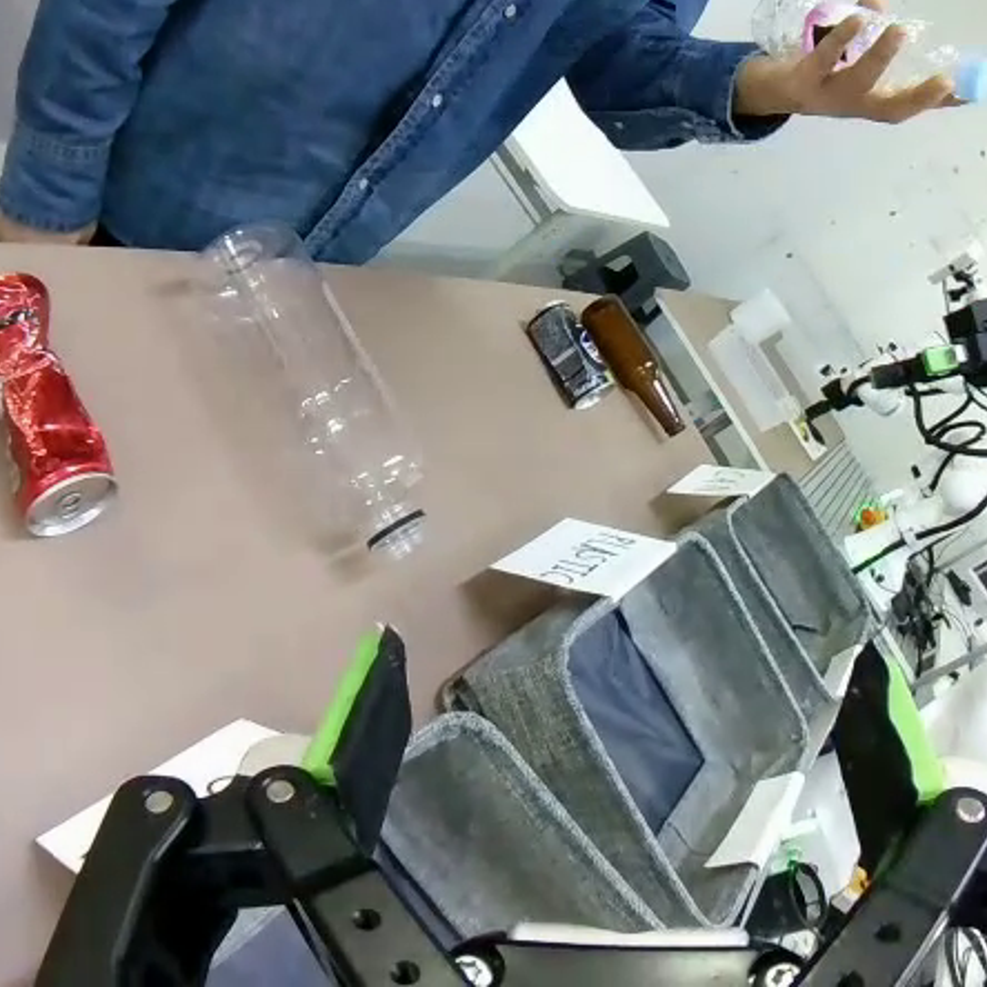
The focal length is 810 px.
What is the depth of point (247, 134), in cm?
52.3
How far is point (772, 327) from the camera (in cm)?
248.6
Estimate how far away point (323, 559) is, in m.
0.48
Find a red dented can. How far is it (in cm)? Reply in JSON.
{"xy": [43, 432], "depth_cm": 32.4}
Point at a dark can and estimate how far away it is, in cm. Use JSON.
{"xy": [570, 354], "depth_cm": 84.4}
